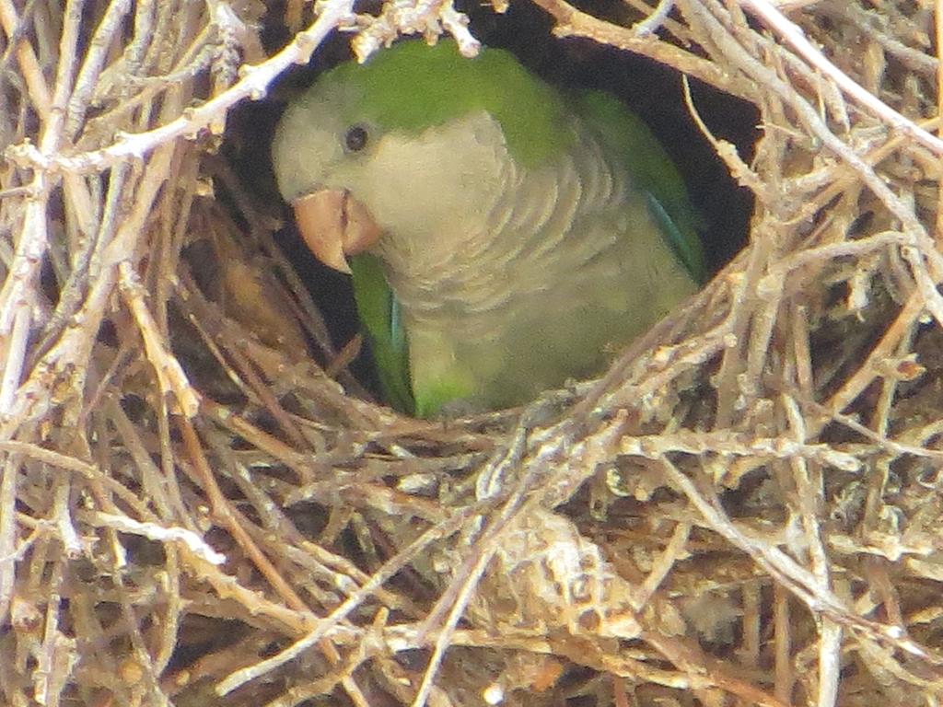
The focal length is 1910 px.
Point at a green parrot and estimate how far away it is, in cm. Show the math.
Pixel: (483, 222)
Edge pixels: (284, 120), (665, 312)
Span in the image = √((665 − 284)² + (312 − 120)²) = 427 px
Real span ≈ 11.3 cm
Distance from the camera = focal length × real span / span in the image = 1910 × 11.3 / 427 = 50.5 cm
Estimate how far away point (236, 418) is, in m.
0.461
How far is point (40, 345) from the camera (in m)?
0.414
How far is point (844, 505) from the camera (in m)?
0.428
